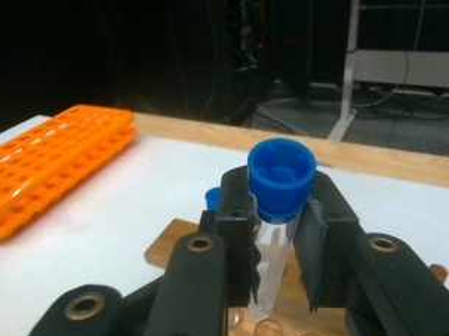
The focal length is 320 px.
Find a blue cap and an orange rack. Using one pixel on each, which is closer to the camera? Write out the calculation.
Blue cap: pixel (282, 160), depth: about 8.3 cm
Orange rack: pixel (24, 173), depth: about 36.1 cm
Depths: 8.3 < 36.1
Closer to the camera: blue cap
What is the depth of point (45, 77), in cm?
129.2
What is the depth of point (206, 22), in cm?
140.1
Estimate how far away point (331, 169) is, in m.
0.39
